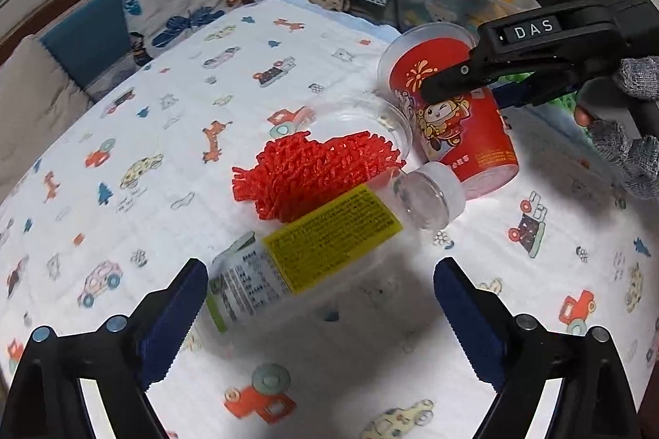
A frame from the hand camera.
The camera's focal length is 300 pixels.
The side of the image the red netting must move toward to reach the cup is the right.
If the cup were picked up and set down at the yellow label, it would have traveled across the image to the left.
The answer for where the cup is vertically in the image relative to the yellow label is up.
